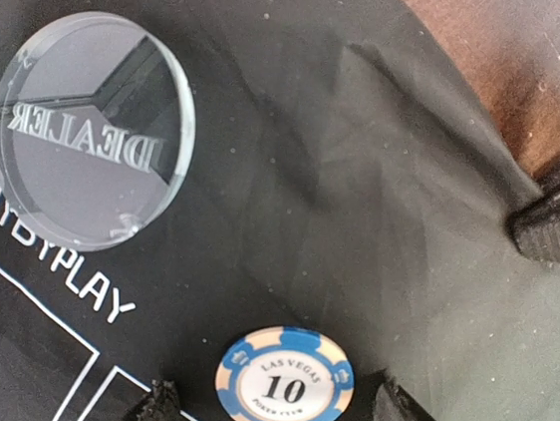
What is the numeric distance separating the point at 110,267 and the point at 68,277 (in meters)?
0.015

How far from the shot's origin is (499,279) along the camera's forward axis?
0.084 meters

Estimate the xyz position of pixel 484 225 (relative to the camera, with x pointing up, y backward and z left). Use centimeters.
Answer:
(-0.4, -8.2, -5.7)

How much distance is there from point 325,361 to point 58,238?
8.2cm

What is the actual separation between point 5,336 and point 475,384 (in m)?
0.162

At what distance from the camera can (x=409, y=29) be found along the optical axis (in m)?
0.075

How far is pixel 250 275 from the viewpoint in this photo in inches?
3.26

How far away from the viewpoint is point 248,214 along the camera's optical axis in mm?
82

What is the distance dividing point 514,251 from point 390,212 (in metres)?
0.043

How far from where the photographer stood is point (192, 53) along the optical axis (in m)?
0.077

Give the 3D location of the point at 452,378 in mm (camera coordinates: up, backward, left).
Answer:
(-52, -87, -55)

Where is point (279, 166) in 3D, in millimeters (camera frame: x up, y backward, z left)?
(11, -81, 0)

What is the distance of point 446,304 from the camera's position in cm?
8.4

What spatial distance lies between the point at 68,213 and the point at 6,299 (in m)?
0.043

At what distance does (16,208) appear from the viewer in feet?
0.258

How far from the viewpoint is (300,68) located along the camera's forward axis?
0.250 feet

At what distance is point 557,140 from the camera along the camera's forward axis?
82 millimetres
